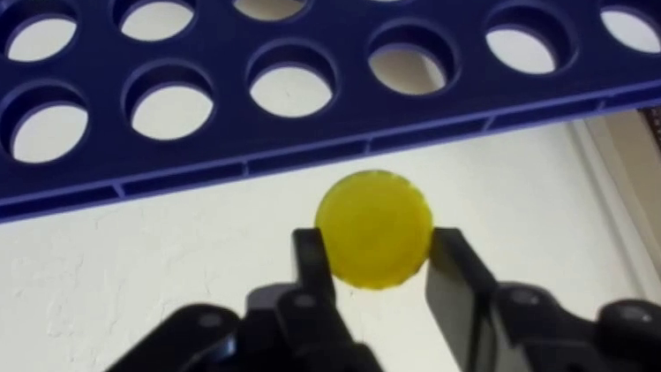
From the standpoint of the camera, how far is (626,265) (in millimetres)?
1274

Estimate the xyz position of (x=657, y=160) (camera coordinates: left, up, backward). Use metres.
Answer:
(-0.730, 0.057, -1.547)

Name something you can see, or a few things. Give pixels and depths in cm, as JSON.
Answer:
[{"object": "yellow chip", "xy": [373, 226], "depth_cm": 16.8}]

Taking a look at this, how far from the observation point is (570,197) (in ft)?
3.749

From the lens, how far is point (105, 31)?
7.15 inches

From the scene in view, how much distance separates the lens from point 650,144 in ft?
5.108

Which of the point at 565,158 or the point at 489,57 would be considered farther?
the point at 565,158

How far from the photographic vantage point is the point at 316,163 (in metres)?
0.185

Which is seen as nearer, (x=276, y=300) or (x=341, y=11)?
(x=276, y=300)

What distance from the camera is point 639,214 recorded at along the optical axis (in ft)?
4.970

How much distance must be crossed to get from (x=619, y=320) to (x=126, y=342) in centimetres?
26.3

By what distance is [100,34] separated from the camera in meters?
0.181

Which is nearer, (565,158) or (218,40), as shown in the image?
(218,40)

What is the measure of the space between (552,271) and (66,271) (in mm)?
750

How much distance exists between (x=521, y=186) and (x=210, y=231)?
0.653m

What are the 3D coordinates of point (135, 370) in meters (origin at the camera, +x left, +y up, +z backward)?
(0.031, -0.030, -0.101)

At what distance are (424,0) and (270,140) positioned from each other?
0.063m

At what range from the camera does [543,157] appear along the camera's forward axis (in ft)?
3.645
